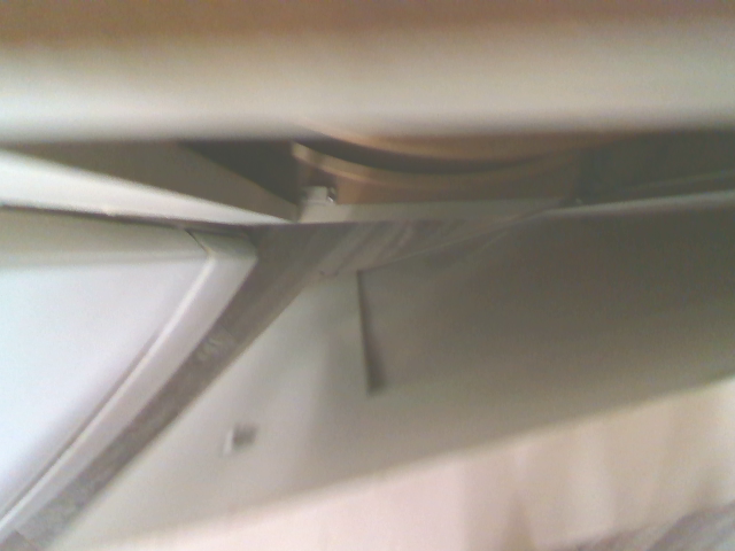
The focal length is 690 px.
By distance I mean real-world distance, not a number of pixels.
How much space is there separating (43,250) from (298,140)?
46.5 centimetres

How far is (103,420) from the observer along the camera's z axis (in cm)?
64.1

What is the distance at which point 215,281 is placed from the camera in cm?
66.1

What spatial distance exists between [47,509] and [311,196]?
0.545 metres

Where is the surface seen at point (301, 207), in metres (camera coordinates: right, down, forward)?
(-0.079, -0.073, 0.814)

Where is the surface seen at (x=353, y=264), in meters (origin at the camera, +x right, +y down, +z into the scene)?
(-0.021, -0.007, 0.914)

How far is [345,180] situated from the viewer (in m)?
0.801

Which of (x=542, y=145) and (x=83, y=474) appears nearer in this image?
(x=542, y=145)

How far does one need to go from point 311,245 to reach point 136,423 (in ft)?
1.083

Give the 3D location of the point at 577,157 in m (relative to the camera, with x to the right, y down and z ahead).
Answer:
(0.226, -0.122, 0.761)

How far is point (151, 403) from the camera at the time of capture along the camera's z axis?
92.1 centimetres

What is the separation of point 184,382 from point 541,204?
0.509 m

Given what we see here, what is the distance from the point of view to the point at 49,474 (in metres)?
0.630

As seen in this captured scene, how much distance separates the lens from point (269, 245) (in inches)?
35.85

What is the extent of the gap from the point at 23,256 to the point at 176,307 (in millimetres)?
309

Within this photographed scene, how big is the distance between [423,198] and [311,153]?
0.143 meters

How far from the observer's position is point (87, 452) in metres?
0.706

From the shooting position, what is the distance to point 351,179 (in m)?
0.789

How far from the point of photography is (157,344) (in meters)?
0.619
